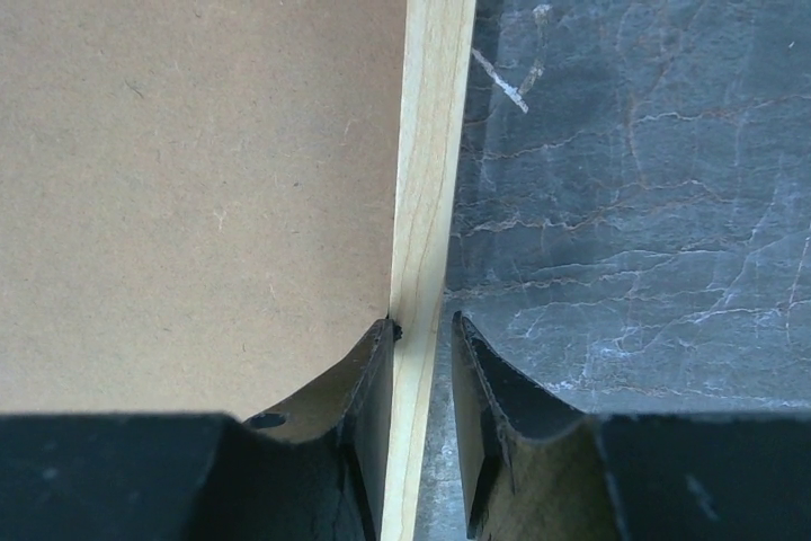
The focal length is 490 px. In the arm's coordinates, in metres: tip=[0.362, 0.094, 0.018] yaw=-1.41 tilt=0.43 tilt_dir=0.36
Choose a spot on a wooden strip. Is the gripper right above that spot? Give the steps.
Wooden strip: pixel (442, 33)
Where the gripper would land: (422, 327)
Gap right in the image ≈ 0.005 m
Gap up in the image ≈ 0.081 m
Image right, in the arm's axes = (cos(yaw), sin(yaw)) = (cos(-1.41), sin(-1.41)) = (0.160, -0.987)
Image up, in the arm's axes = (-sin(yaw), cos(yaw)) = (0.987, 0.160)
Move = gap right × image right + gap up × image up = 0.005 × (0.160, -0.987) + 0.081 × (0.987, 0.160) = (0.081, 0.008) m
Target = tip + move = (0.362, 0.094) + (0.081, 0.008) = (0.443, 0.102) m
Length of the move = √(0.081² + 0.008²) = 0.081 m
Lined up (within 0.02 m)? 0.081 ≥ 0.02, so no
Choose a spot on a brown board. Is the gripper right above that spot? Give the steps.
Brown board: pixel (176, 126)
Where the gripper would land: (422, 327)
Gap right in the image ≈ -0.068 m
Gap up in the image ≈ 0.059 m
Image right, in the arm's axes = (cos(yaw), sin(yaw)) = (cos(-1.41), sin(-1.41)) = (0.160, -0.987)
Image up, in the arm's axes = (-sin(yaw), cos(yaw)) = (0.987, 0.160)
Move = gap right × image right + gap up × image up = -0.068 × (0.160, -0.987) + 0.059 × (0.987, 0.160) = (0.047, 0.077) m
Target = tip + move = (0.362, 0.094) + (0.047, 0.077) = (0.409, 0.171) m
Length of the move = √(0.047² + 0.077²) = 0.090 m
Lined up (within 0.02 m)? 0.090 ≥ 0.02, so no
